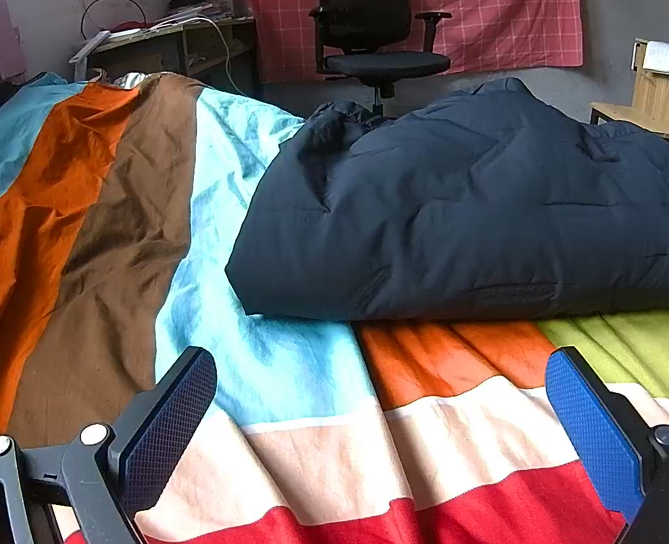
i need the depth for the chair at pixel [369, 19]
Use cm.

About 151.3cm.

I need to know: is the point at [233, 199] nearer the camera than the point at [513, 252] is? Answer yes or no.

no

Which sits further from the lens, the point at [446, 43] or the point at [185, 141]?

I think the point at [446, 43].

